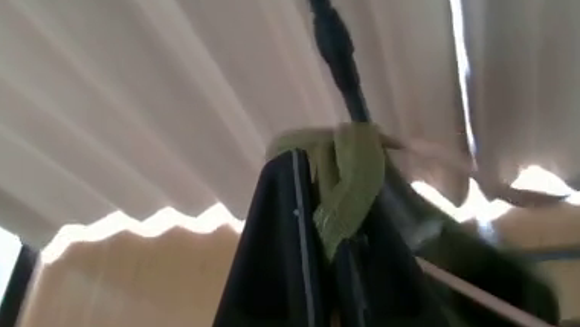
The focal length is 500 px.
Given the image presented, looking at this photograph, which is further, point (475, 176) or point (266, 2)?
point (475, 176)

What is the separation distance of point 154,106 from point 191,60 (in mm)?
169

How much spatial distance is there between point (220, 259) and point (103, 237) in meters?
0.469

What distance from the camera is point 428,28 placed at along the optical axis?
31.29 inches

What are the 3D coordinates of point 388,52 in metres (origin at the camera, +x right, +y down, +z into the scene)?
(0.173, -0.194, 0.891)

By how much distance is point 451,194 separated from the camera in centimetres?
121.4

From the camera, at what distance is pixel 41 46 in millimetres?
886

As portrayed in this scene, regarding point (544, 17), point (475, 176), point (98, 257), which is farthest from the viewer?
point (98, 257)

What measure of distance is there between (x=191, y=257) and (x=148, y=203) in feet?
0.678

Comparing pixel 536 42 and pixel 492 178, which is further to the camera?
pixel 492 178

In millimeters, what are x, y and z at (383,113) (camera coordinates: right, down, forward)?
(193, -102, 1038)

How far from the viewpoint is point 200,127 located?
107.9 centimetres

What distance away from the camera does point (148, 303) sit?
144.3 centimetres

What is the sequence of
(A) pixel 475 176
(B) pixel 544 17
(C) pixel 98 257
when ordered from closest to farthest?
(B) pixel 544 17, (A) pixel 475 176, (C) pixel 98 257

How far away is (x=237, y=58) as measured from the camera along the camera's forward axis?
890mm

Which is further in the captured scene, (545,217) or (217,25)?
(545,217)

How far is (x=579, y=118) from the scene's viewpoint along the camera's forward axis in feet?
3.076

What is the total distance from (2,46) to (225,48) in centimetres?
40.7

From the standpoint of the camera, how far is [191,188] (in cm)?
130.8

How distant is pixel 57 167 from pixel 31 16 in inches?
20.43

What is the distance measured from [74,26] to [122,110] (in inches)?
9.08

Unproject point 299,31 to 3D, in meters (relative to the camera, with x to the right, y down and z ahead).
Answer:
(0.016, -0.217, 0.831)

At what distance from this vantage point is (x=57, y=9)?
31.84 inches
